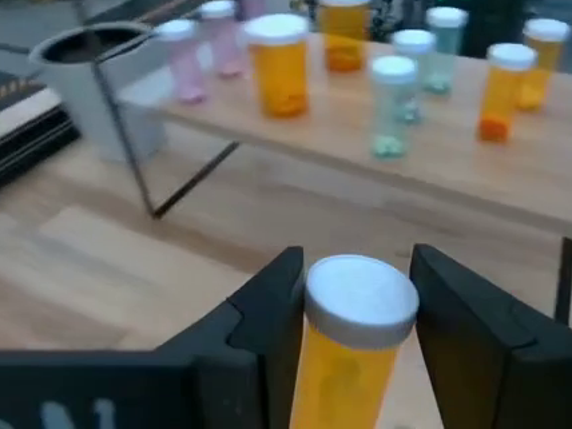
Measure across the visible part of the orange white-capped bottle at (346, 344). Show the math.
True size: about 2.1 cm
Opposite edges: (304, 339), (397, 350)
Size in pixels = sqrt((397 - 304)^2 + (350 - 339)^2) = 94 px
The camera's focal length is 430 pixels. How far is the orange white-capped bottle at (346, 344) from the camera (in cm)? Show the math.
Distance from the camera = focal length * true size / size in pixels = 430 * 2.1 / 94 = 9.6 cm
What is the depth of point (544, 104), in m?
0.360
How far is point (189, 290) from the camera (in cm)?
39.9
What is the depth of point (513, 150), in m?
0.310
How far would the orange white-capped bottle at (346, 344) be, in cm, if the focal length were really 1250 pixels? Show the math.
Distance from the camera = focal length * true size / size in pixels = 1250 * 2.1 / 94 = 27.9 cm
